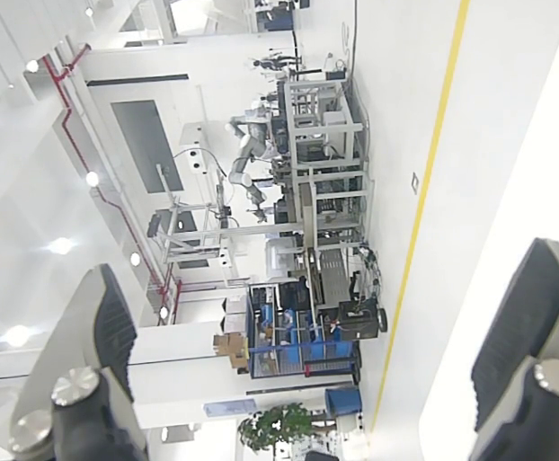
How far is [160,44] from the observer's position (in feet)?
20.40

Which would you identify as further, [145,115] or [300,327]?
[145,115]

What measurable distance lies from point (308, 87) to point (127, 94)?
3.34m

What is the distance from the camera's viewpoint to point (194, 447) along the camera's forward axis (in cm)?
686.1

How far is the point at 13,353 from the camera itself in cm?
512.8

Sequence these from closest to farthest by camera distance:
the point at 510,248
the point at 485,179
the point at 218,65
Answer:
the point at 510,248
the point at 485,179
the point at 218,65

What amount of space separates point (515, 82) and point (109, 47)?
6.25 metres

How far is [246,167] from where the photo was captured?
4.66m

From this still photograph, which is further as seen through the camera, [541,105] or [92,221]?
[92,221]

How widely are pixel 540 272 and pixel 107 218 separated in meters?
7.35

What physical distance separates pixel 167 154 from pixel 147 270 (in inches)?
85.77

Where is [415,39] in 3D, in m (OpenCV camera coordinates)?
(0.883, -1.216, 2.515)

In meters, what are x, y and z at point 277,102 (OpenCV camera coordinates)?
(0.002, -1.419, 4.514)

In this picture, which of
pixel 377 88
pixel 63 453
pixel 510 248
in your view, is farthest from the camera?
pixel 377 88

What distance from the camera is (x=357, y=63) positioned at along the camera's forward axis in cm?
426.4

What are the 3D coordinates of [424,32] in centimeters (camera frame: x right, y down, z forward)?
(88.5, -118.7, 236.2)

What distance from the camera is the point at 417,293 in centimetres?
292.0

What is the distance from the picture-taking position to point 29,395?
8.7 centimetres

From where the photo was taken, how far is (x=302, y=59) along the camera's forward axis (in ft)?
20.39

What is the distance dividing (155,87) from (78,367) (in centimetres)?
688.1

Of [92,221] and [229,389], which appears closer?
[229,389]

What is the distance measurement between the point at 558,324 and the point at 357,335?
4547 mm

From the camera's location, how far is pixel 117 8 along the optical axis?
6274 millimetres
